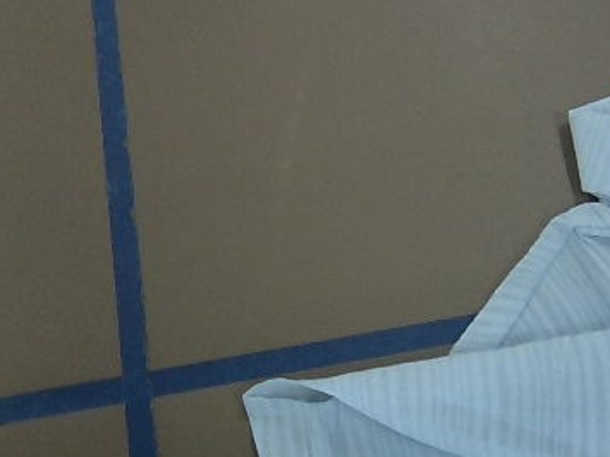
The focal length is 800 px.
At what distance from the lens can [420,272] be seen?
306mm

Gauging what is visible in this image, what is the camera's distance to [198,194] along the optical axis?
322 mm

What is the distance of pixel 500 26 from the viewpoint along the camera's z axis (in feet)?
1.158

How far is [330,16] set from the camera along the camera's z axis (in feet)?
1.169

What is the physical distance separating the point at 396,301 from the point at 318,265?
0.108 feet

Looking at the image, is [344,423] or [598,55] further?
[598,55]

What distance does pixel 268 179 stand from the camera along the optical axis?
324 mm

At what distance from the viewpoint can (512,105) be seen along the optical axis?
336 mm

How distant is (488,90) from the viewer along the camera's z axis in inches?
13.38

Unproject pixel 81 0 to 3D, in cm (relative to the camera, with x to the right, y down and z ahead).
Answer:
(-9.6, -9.9, 36.3)

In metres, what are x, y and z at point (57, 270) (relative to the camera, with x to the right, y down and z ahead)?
(-0.092, 0.016, 0.311)

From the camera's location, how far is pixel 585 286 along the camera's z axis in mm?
300

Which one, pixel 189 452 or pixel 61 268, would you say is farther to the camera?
pixel 61 268

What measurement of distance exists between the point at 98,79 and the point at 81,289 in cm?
9.3

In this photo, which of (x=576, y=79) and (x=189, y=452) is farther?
(x=576, y=79)

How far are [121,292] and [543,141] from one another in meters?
0.180

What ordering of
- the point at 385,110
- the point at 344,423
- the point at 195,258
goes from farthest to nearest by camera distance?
the point at 385,110 > the point at 195,258 > the point at 344,423

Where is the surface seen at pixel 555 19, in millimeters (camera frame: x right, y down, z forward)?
(113, -94, 354)

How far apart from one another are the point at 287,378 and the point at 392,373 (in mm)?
38

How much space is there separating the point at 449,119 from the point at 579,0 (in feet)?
0.295

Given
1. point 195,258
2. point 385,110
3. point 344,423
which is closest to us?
point 344,423

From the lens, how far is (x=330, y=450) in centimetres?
27.4

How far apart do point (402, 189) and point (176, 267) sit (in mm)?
94
